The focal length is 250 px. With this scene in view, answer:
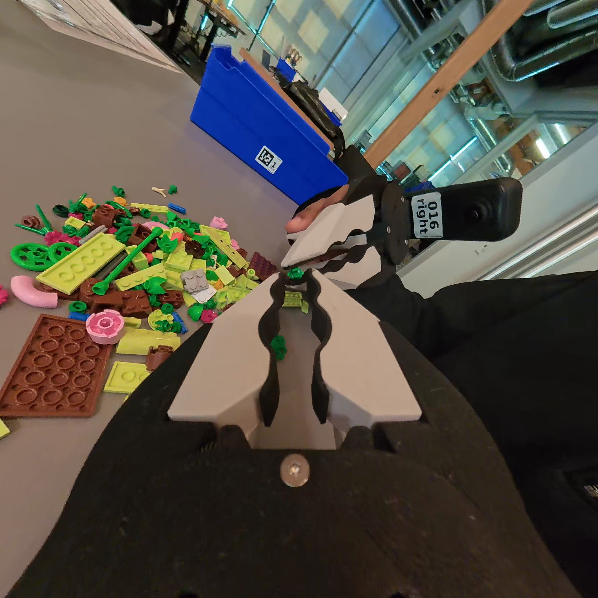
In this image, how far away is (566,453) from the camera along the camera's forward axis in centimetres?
19.9

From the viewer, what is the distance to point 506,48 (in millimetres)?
2797

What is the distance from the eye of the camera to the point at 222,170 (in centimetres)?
37.5

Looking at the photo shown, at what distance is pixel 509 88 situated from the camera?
126.43 inches

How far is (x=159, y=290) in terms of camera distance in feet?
0.538

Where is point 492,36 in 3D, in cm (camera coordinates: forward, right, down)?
(201.5, 155.2, -210.8)

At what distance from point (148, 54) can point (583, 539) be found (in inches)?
31.97

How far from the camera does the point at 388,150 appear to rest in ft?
8.282

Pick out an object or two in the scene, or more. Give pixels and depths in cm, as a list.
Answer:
- grey table [97, 135]: 23.6 cm
- brown studded plate [55, 365]: 11.7 cm
- blue bin [258, 129]: 41.4 cm

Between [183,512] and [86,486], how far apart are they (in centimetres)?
2.3

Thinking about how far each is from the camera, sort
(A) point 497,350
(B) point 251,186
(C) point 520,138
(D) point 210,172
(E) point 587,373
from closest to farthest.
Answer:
1. (E) point 587,373
2. (A) point 497,350
3. (D) point 210,172
4. (B) point 251,186
5. (C) point 520,138

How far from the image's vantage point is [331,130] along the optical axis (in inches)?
59.95

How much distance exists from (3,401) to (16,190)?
0.134m

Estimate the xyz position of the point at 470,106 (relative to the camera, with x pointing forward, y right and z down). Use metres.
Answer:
(4.719, 3.219, -3.629)

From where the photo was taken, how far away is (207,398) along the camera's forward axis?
6.8 cm

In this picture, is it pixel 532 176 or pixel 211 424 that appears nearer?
pixel 211 424

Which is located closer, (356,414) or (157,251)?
(356,414)

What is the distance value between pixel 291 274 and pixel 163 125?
33.0cm
